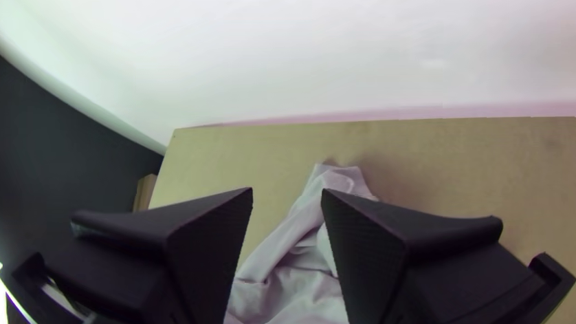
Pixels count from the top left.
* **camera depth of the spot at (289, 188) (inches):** 14.7
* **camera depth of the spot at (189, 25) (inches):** 10.2
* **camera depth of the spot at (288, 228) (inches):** 11.1
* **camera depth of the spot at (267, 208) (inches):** 15.1
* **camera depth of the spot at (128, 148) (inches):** 51.5
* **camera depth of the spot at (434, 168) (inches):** 10.0
